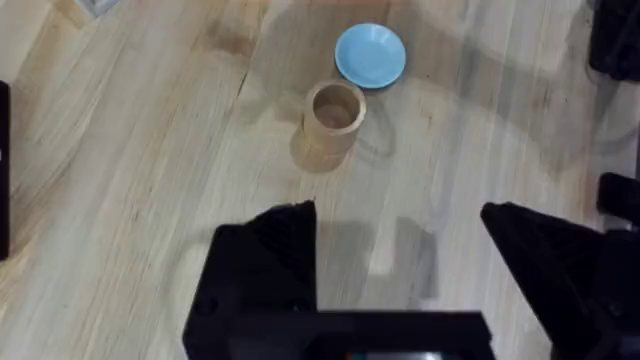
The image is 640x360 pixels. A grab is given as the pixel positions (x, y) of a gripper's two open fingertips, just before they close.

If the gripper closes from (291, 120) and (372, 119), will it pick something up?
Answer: Yes

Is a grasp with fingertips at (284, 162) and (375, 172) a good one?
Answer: No

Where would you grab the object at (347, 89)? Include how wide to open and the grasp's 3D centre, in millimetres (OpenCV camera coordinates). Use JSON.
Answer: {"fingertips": [[294, 108], [369, 129]], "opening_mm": 78, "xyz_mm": [15, -64, 363]}

